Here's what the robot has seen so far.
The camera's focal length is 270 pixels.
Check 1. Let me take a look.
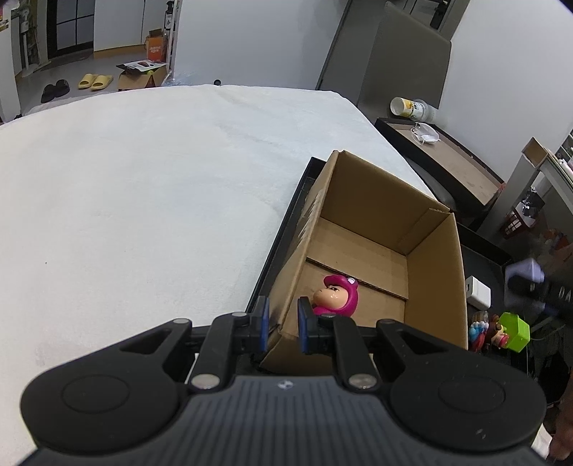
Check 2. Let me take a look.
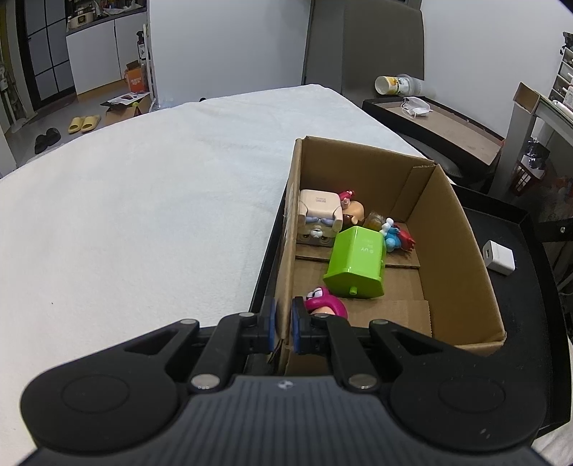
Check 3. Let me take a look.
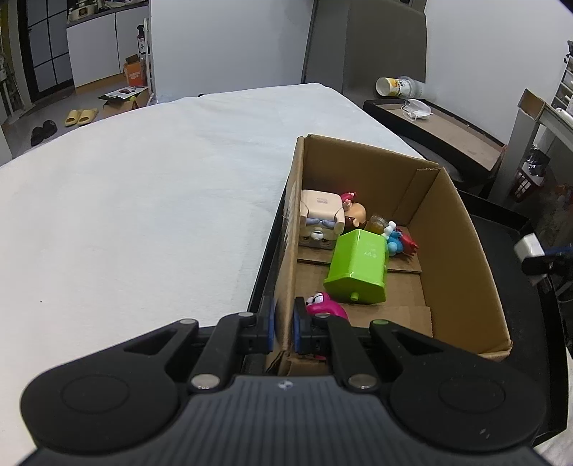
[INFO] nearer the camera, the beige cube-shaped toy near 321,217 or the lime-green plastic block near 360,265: lime-green plastic block
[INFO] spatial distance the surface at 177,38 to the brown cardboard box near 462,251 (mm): 1545
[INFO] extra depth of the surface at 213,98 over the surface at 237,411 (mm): 487
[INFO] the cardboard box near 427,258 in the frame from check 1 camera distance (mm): 279
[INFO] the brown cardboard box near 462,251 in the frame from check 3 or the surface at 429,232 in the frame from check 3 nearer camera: brown cardboard box near 462,251 in the frame from check 3
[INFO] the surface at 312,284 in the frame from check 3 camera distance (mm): 241
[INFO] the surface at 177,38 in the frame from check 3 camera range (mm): 1059
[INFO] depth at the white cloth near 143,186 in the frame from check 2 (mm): 347
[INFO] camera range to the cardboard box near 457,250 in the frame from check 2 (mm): 202
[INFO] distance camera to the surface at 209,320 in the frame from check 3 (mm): 220
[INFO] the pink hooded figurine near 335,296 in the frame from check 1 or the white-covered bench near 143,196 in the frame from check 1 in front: pink hooded figurine
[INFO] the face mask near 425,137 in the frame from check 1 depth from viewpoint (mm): 716
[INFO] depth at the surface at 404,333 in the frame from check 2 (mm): 82
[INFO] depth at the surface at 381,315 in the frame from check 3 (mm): 218
